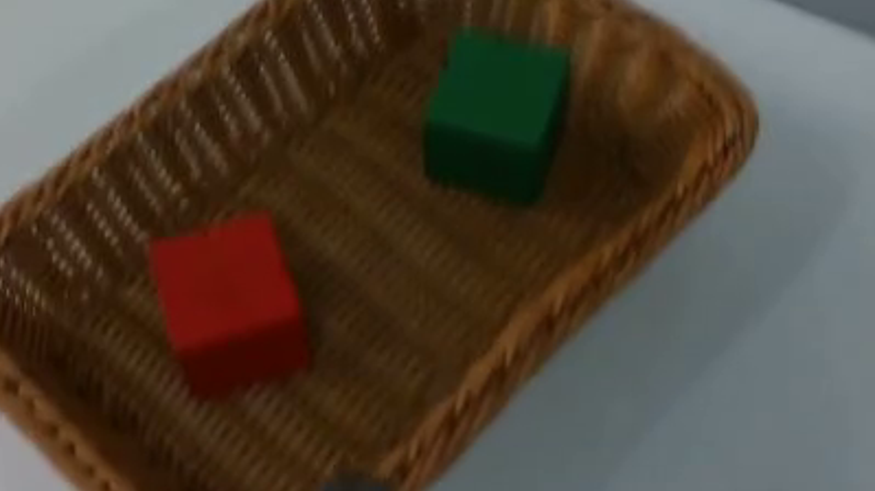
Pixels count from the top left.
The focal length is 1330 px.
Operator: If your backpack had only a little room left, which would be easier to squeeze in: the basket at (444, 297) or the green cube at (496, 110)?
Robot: the green cube
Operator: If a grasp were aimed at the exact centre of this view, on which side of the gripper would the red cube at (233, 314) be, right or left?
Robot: left
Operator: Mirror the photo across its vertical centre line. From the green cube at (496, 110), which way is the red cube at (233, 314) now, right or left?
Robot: right
